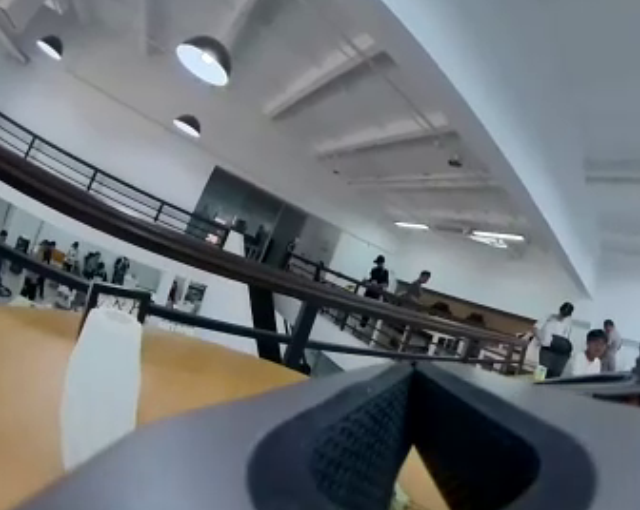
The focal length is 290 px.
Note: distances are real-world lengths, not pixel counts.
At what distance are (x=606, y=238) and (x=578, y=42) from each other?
403.9 centimetres

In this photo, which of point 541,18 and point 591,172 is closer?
point 541,18

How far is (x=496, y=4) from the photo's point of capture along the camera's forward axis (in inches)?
51.09

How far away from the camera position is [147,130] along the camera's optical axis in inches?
202.84

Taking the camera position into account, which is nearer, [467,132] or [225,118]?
[467,132]

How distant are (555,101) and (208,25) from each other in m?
4.675

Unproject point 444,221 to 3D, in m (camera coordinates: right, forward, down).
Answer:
(2.661, 5.758, -0.706)

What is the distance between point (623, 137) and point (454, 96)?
2846mm

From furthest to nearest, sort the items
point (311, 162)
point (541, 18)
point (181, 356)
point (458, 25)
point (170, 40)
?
point (311, 162), point (170, 40), point (541, 18), point (458, 25), point (181, 356)

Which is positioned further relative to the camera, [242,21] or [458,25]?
[242,21]

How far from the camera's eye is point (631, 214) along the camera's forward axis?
8.867ft

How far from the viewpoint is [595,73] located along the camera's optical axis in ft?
5.030

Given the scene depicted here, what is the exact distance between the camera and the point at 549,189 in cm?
193.3

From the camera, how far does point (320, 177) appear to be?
6629 millimetres

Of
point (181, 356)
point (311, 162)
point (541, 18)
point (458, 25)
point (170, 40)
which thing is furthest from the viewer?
point (311, 162)

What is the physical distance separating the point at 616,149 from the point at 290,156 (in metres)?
5.946

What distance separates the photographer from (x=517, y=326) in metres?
4.697

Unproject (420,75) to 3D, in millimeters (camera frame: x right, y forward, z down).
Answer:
(443, 1174, -879)

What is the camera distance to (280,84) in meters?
4.572

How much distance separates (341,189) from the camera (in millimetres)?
6666

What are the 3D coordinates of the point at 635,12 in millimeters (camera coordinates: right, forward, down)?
(2214, 840, -1856)

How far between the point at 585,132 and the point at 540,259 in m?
3.242

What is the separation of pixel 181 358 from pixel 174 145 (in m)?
5.922
